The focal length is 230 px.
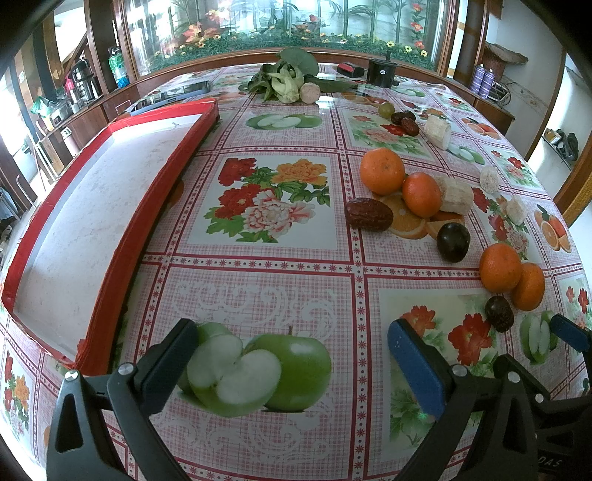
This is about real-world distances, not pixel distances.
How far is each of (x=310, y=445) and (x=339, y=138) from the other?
0.816 ft

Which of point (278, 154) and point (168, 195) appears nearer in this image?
point (168, 195)

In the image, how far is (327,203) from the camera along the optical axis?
0.159 meters

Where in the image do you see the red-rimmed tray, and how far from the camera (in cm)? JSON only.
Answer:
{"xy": [162, 192], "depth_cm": 14.6}

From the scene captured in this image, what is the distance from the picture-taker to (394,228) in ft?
0.487

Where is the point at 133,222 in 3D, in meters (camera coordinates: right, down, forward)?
(-0.098, -0.020, 0.114)

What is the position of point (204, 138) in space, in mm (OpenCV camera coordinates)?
(-98, -130, 215)

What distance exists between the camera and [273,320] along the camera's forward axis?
0.115 m

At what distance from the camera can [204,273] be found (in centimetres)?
12.9

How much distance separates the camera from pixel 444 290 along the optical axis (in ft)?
0.401

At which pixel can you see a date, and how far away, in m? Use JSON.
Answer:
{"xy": [367, 214], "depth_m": 0.135}

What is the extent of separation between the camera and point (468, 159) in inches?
8.41

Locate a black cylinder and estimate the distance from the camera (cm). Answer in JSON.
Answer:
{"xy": [383, 72], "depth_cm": 32.3}

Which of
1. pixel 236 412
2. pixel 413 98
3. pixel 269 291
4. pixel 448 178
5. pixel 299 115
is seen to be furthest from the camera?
pixel 413 98

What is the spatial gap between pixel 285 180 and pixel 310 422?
0.163m

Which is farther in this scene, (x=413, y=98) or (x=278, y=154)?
(x=413, y=98)

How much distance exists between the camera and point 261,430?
3.30 inches

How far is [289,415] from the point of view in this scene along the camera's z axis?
0.089 meters

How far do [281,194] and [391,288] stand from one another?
100mm

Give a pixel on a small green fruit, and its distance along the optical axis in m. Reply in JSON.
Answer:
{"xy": [386, 109], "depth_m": 0.238}

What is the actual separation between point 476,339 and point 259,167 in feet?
0.690

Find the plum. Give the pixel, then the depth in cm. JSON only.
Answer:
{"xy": [453, 242], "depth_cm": 12.2}
